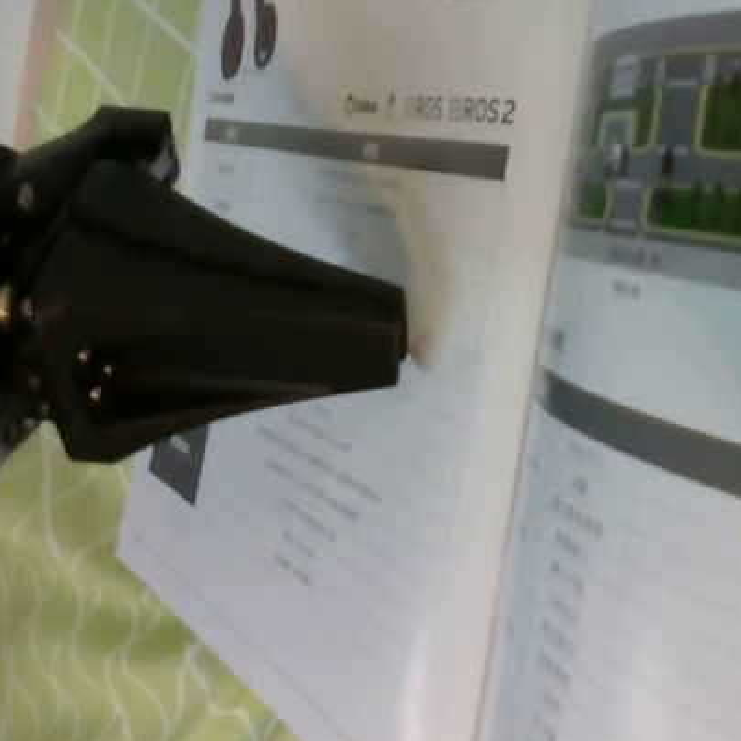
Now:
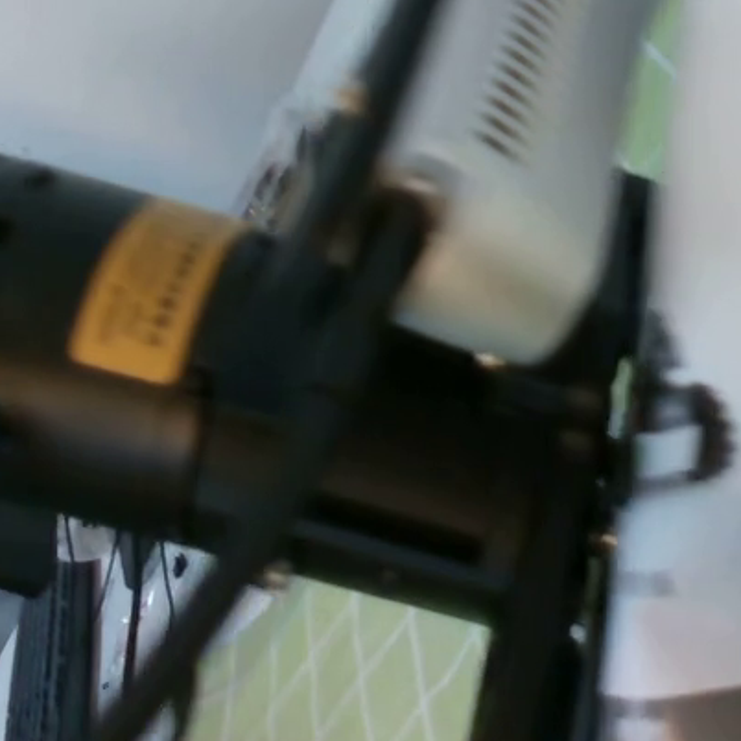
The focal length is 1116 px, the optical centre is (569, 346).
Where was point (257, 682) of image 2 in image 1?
out of view
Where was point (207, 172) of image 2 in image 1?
out of view
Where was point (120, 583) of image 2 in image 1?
out of view
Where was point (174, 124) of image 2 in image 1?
out of view
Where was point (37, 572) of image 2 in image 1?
out of view
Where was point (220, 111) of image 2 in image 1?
out of view
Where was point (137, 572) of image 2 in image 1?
out of view
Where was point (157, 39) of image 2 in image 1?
out of view
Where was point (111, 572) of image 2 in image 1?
out of view
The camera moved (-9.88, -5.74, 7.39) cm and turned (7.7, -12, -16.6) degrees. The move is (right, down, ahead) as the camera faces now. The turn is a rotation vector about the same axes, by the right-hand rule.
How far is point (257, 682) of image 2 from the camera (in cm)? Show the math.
Match in image 1: out of view, so can't triangulate
Estimated depth ≈ 53.6 cm
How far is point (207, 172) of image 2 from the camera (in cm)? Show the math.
Match in image 1: out of view, so can't triangulate
Estimated depth ≈ 96.2 cm
